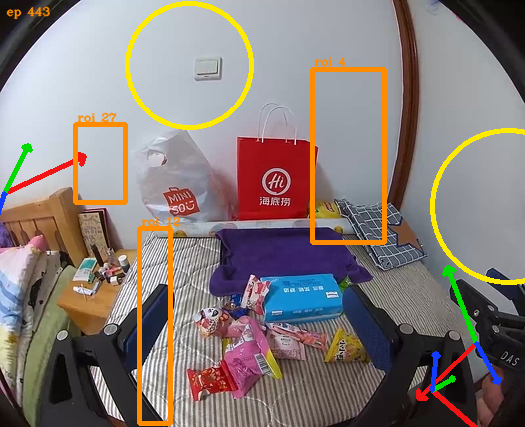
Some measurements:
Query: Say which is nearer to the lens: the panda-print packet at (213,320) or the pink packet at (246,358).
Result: the pink packet
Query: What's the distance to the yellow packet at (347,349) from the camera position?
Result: approx. 10.5 in
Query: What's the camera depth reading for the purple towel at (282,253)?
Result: approx. 21.3 in
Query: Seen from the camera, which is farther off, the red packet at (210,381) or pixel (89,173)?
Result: pixel (89,173)
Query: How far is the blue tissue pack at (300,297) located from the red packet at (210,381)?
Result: approx. 8.3 in
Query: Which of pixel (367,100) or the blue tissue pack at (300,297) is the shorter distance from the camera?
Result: the blue tissue pack at (300,297)
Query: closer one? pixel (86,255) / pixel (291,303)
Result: pixel (291,303)
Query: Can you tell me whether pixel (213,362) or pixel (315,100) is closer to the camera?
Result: pixel (213,362)
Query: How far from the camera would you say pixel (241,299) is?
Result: approx. 15.2 in
